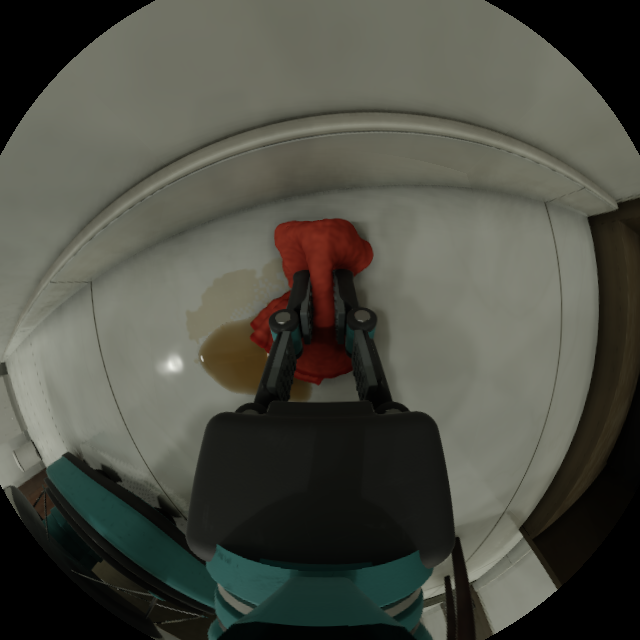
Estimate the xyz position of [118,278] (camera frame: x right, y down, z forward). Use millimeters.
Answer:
(-231, -48, 169)

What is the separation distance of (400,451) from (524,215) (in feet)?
0.882

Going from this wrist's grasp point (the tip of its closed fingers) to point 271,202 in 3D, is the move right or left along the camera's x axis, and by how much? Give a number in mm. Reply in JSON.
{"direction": "left", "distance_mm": 42}

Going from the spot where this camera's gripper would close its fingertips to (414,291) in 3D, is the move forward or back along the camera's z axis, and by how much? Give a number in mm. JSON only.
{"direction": "forward", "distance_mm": 23}

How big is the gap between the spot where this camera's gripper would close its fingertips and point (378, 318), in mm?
52

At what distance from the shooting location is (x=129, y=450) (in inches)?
7.94

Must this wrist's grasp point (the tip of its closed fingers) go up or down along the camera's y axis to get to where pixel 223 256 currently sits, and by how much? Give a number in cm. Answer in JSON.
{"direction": "up", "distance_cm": 3.8}

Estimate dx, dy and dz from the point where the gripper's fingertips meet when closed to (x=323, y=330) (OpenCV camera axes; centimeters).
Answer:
(0.0, 2.0, -0.9)

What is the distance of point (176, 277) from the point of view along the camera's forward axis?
16.6 centimetres

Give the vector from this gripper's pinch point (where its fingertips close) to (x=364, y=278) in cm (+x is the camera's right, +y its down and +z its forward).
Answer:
(3.1, -1.7, 2.4)

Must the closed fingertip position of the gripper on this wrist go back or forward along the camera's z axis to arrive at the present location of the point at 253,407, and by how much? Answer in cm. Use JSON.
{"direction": "back", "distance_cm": 6.6}

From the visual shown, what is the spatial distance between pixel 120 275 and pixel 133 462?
298 millimetres

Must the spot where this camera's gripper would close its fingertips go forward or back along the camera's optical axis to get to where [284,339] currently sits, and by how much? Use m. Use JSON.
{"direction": "back", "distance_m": 0.041}

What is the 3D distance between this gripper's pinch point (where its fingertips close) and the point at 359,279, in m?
0.040

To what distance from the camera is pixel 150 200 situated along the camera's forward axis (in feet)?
0.308

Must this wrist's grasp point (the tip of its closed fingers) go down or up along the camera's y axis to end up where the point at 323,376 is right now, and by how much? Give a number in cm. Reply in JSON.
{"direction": "down", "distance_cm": 5.2}

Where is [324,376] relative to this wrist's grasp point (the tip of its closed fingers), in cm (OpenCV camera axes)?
(0.1, 5.2, 0.6)

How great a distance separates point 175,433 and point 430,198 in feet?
1.157

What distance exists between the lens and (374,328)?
10.2cm

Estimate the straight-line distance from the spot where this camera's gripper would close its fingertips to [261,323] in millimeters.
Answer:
48
